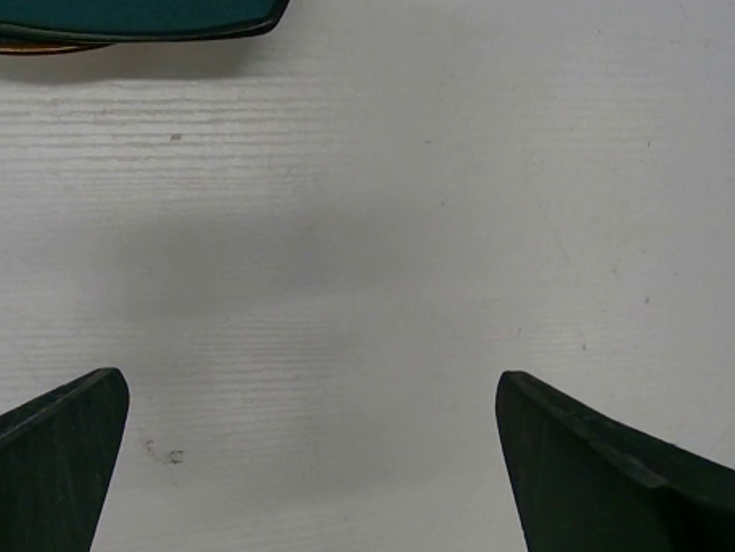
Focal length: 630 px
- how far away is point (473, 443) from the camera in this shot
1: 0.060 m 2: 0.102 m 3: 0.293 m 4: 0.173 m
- 3: 0.293 m
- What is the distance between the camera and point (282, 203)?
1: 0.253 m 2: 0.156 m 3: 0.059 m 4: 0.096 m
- 1: 0.253 m
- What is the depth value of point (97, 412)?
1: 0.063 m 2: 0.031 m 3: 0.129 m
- 3: 0.129 m
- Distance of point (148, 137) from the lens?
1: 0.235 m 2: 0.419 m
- 1: 0.235 m
